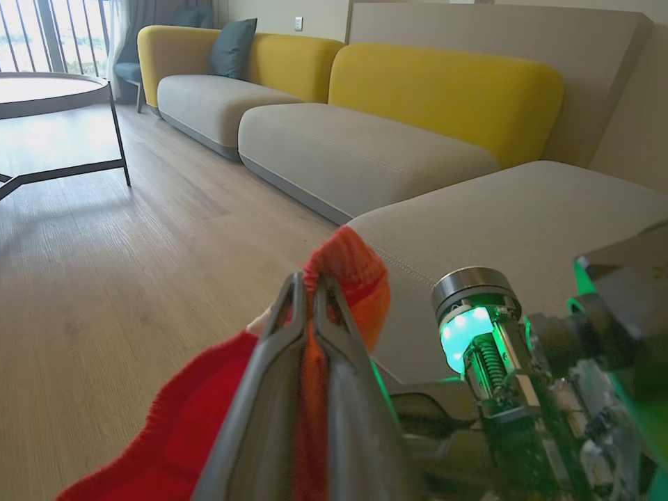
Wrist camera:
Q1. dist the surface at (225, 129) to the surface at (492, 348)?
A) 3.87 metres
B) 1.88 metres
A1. B)

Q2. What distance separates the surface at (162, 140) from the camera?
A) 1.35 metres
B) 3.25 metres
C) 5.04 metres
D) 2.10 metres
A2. D)

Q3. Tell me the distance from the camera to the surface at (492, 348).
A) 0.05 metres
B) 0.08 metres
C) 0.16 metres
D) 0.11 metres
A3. C)

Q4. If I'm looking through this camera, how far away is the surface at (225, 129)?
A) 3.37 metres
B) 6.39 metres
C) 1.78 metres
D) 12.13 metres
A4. C)

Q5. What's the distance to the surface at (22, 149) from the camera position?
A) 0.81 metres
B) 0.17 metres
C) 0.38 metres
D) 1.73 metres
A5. D)

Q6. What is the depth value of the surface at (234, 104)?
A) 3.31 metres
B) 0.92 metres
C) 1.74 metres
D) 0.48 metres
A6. C)

